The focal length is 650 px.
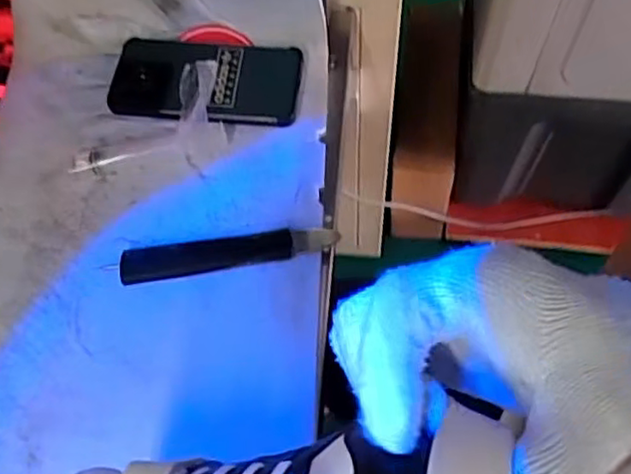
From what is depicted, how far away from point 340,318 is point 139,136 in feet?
1.197

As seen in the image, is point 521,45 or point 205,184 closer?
point 205,184

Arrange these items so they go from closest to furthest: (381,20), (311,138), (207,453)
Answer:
(207,453) < (311,138) < (381,20)

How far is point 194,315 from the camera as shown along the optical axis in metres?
0.505

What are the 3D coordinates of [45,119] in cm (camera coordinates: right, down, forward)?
(-23.8, -10.6, 57.2)

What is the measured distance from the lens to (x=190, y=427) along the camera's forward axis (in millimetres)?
471

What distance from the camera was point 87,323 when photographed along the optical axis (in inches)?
19.77

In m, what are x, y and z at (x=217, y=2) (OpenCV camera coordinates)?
(-0.090, -0.215, 0.579)

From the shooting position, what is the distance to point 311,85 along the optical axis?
589mm

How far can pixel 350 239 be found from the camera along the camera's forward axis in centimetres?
116.2

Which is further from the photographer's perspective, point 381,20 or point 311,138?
point 381,20

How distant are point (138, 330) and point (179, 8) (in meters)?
0.295

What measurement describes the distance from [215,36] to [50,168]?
0.613 feet

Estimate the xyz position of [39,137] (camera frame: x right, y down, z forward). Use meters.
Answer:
(-0.239, -0.088, 0.564)

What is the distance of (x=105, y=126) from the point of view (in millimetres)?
567

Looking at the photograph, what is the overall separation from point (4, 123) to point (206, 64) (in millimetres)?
194

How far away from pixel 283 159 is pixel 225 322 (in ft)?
0.476

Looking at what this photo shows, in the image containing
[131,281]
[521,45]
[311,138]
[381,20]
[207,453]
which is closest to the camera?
[207,453]

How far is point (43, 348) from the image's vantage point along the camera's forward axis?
0.497m

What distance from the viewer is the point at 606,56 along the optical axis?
2.518ft

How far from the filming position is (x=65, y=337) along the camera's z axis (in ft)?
1.638

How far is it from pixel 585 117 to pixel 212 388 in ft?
2.223
